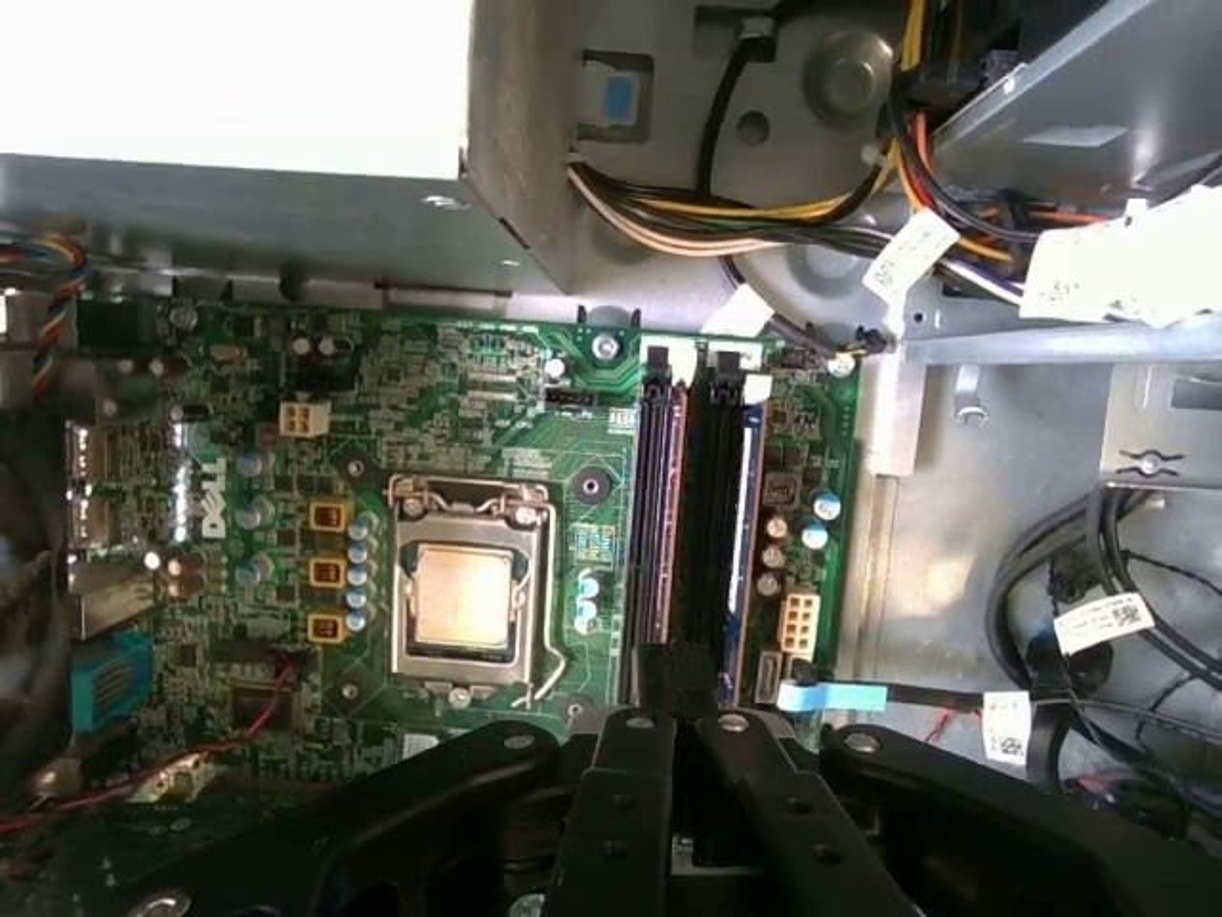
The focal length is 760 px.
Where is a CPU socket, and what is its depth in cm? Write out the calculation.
Location: (472, 539)
Edge pixels: (471, 480), (471, 684)
Apparent span = 684 − 480 = 204 px
Real span ≈ 6.6 cm
Depth = focal length × real span / apparent span = 760 × 6.6 / 204 = 24.6 cm
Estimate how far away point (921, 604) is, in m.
0.26
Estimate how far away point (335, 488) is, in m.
0.24
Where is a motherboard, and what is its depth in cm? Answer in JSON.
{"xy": [443, 516], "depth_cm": 23.5}
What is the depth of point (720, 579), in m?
0.22
